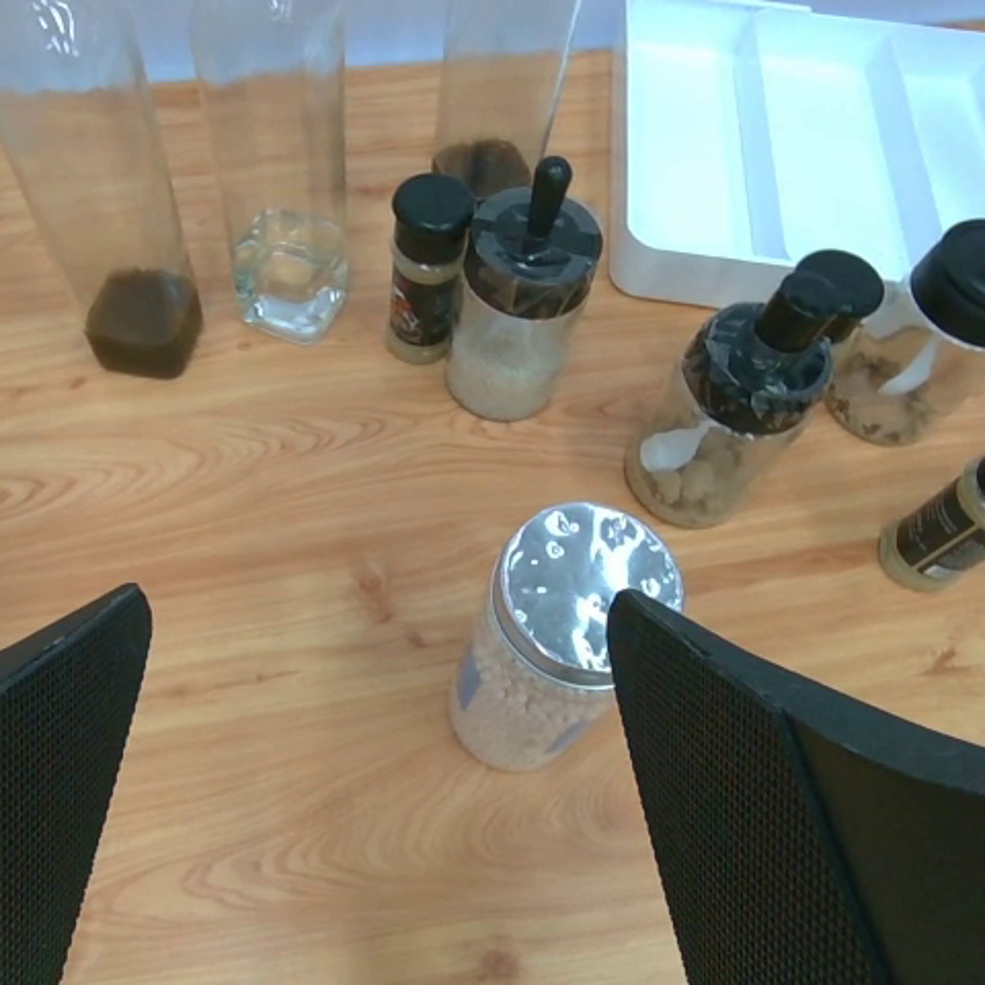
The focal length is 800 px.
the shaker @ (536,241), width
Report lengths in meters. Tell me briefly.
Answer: Around 0.058 meters, I'd say.
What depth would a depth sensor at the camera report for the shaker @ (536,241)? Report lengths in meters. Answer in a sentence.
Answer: Its depth is about 0.363 meters.
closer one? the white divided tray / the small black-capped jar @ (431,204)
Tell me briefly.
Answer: The small black-capped jar.
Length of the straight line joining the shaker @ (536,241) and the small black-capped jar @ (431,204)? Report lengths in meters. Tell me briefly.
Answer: About 0.056 meters, straight-line.
